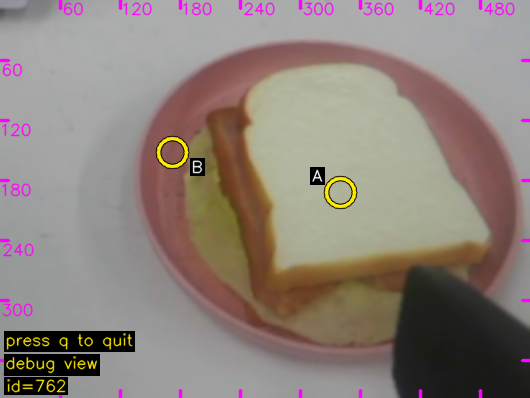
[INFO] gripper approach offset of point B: 30.0 cm
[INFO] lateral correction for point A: right by 8.2 cm
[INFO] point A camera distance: 36.9 cm
